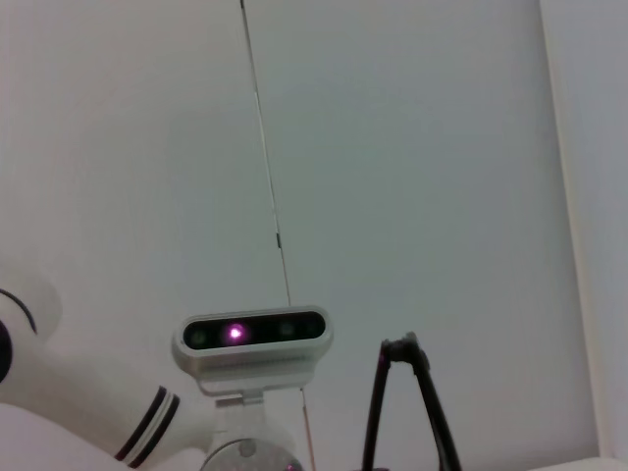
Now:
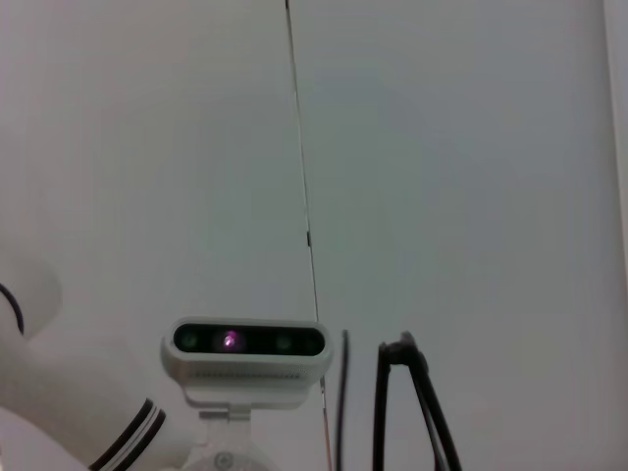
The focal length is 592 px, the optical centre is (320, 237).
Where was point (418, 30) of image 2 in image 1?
[370, 38]
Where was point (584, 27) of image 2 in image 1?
[524, 29]
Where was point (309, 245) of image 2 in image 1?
[279, 247]
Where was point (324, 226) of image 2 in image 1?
[292, 227]
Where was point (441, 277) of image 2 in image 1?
[404, 268]
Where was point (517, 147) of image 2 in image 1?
[468, 143]
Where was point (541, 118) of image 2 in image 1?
[488, 115]
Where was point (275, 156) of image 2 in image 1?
[242, 163]
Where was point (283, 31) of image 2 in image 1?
[242, 44]
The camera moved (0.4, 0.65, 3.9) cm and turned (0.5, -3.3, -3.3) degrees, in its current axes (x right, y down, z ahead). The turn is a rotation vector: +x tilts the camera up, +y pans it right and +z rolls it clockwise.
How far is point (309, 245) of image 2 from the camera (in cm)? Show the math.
In image 1: (279, 247)
Lens distortion: small
Without the rotation = (279, 247) rotated by (-0.5, 3.3, 3.3) degrees = (312, 251)
Disparity in y = 251 − 245 = 6 px, too small to triangulate
Depth ≈ 71.6 cm
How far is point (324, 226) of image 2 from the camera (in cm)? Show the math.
In image 1: (292, 227)
Lens distortion: small
Without the rotation = (292, 227) rotated by (-0.5, 3.3, 3.3) degrees = (327, 232)
Disparity in y = 232 − 226 = 6 px, too small to triangulate
Depth ≈ 71.8 cm
